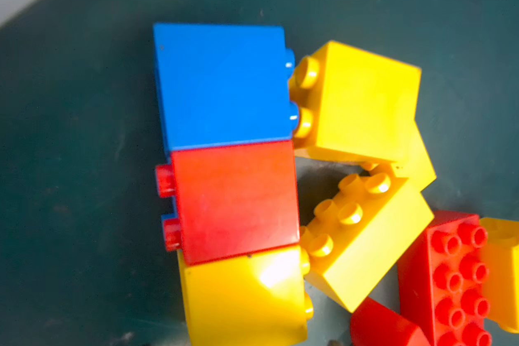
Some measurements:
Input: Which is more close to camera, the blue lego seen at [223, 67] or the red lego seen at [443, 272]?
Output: The blue lego.
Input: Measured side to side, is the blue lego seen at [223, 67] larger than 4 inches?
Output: No.
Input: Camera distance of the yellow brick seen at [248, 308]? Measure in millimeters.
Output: 89 millimeters.
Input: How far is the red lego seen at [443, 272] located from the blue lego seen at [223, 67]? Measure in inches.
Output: 5.0 inches.
